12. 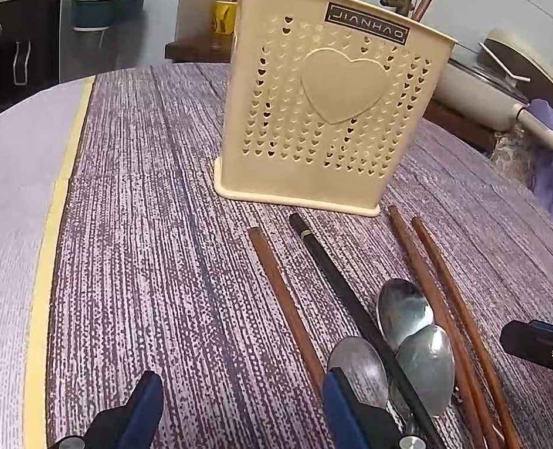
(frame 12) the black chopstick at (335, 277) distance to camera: 21.0cm
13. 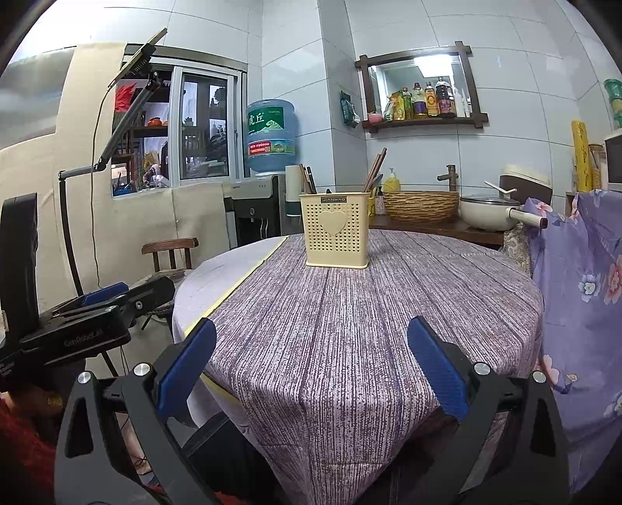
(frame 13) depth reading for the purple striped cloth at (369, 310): 31.6cm
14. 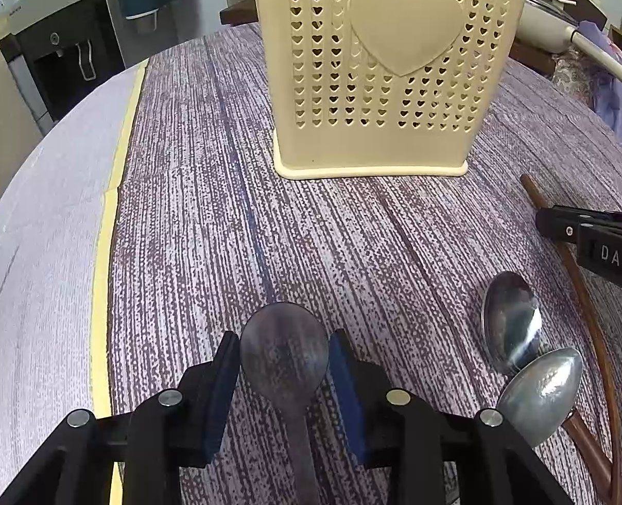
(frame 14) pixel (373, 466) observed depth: 6.5cm
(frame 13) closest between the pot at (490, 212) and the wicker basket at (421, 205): The pot
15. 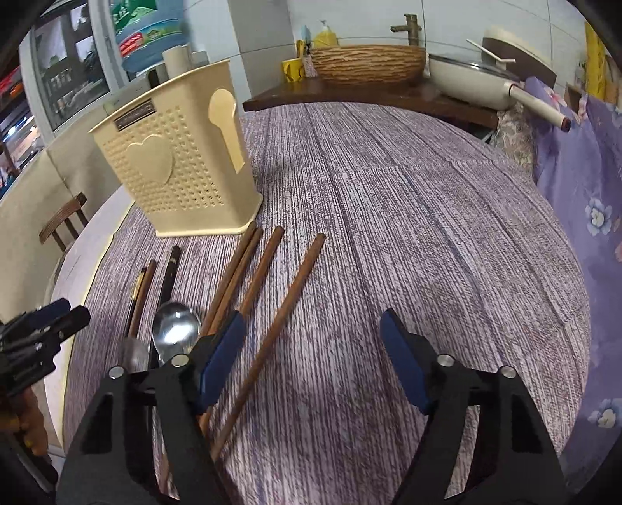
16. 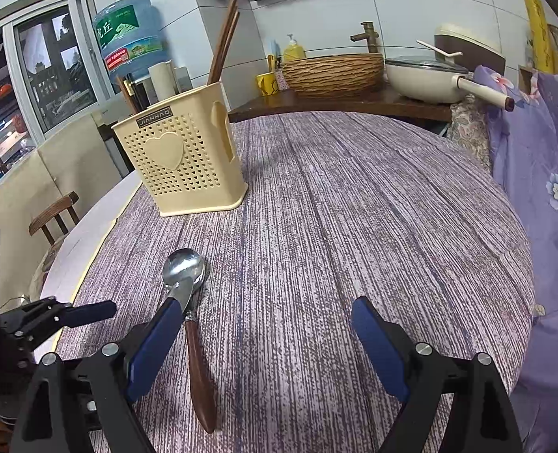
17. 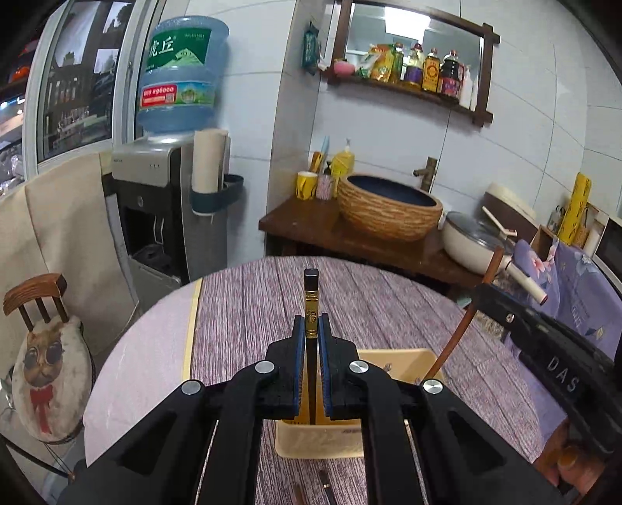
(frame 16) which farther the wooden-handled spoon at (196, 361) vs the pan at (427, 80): The pan
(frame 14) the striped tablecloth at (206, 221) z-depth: 17.1cm
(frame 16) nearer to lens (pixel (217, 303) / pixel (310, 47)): Pixel (217, 303)
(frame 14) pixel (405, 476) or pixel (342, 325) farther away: Pixel (342, 325)
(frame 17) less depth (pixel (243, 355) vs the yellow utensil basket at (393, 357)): The yellow utensil basket at (393, 357)
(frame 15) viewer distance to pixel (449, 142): 30.0cm
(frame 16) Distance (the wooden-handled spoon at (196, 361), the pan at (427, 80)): 75.6cm
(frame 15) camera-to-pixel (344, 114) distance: 41.0cm
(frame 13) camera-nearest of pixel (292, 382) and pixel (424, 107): Pixel (292, 382)
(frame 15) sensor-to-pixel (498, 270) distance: 15.4cm
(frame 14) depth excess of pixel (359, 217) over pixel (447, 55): 4.6cm
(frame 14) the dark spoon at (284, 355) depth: 12.1cm
